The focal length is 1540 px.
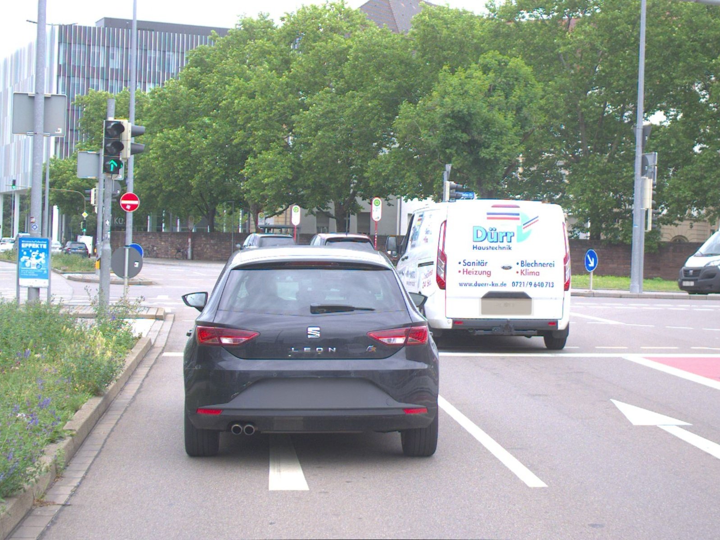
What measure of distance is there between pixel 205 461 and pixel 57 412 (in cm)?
291

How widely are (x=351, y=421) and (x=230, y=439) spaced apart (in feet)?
2.62

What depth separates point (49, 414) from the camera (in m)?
12.2

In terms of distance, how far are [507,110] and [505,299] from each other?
176 feet

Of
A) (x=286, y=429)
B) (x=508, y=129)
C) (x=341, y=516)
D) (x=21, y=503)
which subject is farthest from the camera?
(x=508, y=129)

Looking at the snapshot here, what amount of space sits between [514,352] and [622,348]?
1922 millimetres

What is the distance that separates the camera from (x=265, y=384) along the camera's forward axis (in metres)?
9.45

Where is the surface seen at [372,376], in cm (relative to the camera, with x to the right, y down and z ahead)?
(8, 65, 942)

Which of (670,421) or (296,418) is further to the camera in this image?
(670,421)

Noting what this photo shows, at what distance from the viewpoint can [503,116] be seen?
72.3 m

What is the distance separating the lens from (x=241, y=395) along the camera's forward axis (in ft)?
31.0

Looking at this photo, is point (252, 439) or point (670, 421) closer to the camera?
point (252, 439)

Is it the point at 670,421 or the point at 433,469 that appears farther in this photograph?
the point at 670,421

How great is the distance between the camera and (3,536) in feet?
23.8

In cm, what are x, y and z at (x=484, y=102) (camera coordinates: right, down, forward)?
(574, -769, 7112)

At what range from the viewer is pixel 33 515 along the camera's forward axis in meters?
8.24

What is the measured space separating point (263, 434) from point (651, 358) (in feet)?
37.6

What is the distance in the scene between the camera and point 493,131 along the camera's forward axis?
7291cm

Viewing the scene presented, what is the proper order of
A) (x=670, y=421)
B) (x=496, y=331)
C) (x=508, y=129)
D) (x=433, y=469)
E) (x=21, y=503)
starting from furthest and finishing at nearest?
(x=508, y=129) > (x=496, y=331) > (x=670, y=421) > (x=433, y=469) > (x=21, y=503)

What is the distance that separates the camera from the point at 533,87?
247 feet

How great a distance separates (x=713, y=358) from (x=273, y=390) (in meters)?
11.9

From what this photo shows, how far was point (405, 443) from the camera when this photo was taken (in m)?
9.50

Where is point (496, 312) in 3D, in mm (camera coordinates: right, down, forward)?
(1708, 522, 19349)
